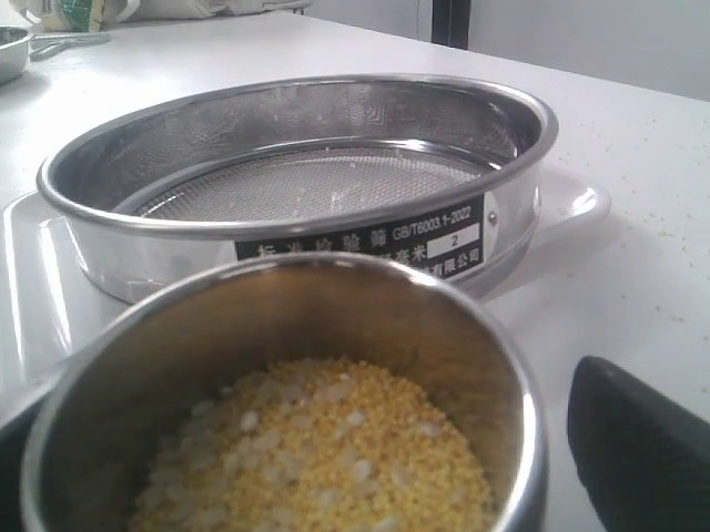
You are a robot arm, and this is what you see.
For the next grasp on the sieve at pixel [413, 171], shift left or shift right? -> right
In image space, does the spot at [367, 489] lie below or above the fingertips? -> below
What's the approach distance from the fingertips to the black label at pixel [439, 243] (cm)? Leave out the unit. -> 5
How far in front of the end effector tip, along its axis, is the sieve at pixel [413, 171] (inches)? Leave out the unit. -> 8
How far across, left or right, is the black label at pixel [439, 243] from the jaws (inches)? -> right by 1
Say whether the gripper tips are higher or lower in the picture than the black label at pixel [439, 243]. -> lower
